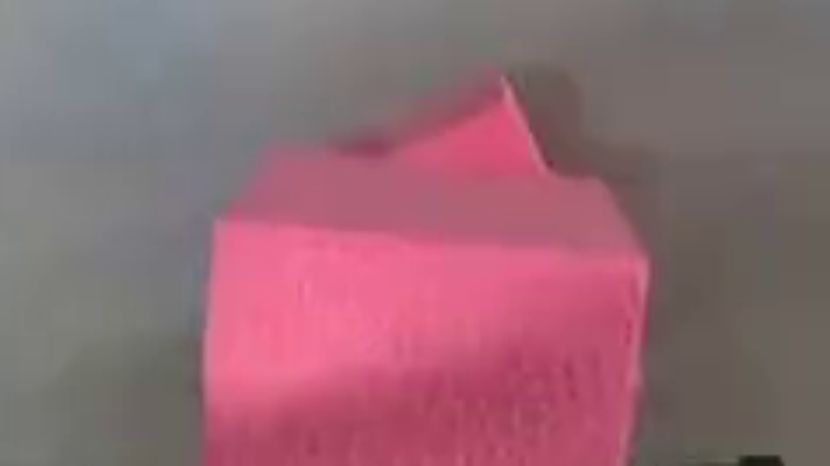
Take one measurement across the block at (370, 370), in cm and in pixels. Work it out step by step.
Actual size ~ 5.8 cm
Edges: (204, 355), (636, 395)
Size in pixels = sqrt((636 - 204)**2 + (395 - 355)**2) = 434 px
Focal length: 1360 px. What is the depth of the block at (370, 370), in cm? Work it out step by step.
Distance from the camera = focal length * actual size / size in pixels = 1360 * 5.8 / 434 = 18.2 cm
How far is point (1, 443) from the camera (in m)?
0.307
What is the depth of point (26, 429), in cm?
30.6
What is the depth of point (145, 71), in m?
0.300
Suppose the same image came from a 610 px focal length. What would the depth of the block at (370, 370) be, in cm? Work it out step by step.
Distance from the camera = focal length * actual size / size in pixels = 610 * 5.8 / 434 = 8.2 cm
